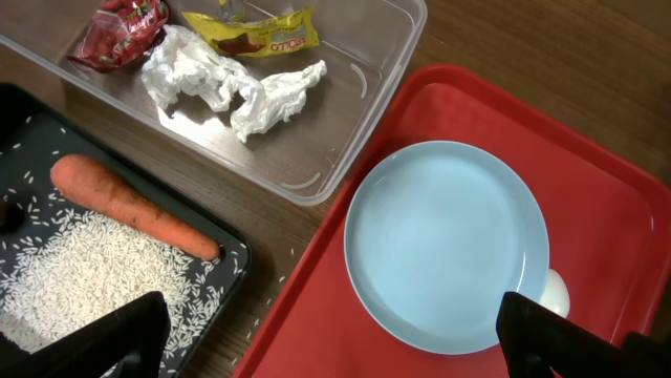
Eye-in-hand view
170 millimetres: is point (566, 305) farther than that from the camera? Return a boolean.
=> true
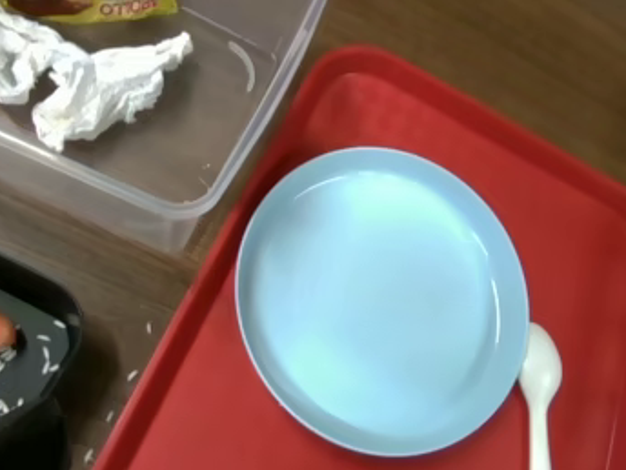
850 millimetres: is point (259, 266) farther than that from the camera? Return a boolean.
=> false
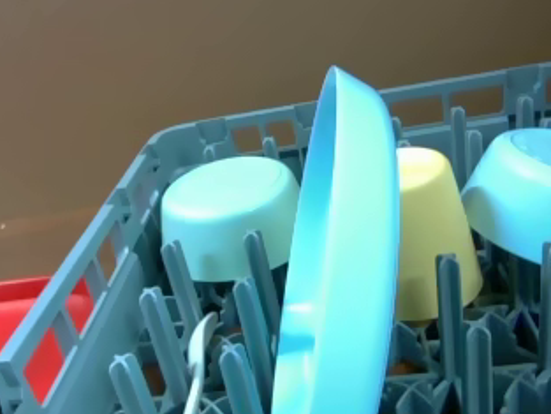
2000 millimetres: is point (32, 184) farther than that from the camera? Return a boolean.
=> false
